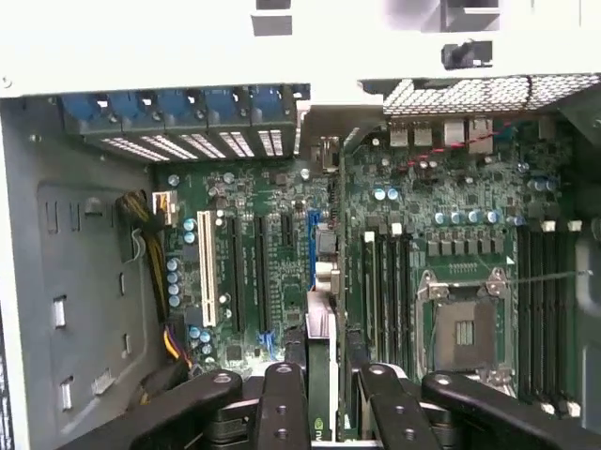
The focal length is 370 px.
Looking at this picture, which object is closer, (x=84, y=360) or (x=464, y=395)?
(x=464, y=395)

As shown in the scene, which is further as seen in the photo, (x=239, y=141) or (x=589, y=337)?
(x=589, y=337)

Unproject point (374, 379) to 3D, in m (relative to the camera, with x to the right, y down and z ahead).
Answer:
(0.021, 0.041, 0.101)

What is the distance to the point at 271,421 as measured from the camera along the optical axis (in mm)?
79

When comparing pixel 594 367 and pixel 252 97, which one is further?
pixel 594 367

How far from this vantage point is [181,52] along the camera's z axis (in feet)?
0.43

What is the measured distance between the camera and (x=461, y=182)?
285mm

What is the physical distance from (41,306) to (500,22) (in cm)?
36.9

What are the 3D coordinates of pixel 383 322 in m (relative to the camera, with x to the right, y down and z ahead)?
(0.065, 0.072, 0.287)

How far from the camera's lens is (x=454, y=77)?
13.6 centimetres

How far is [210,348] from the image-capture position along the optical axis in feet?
0.93

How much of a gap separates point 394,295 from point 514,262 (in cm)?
9.9

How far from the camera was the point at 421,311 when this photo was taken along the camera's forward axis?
288 millimetres

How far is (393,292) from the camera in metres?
0.28

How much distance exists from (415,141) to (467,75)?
134 mm

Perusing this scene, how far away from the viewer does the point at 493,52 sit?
0.443ft

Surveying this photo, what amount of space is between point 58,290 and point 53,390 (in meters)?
0.04
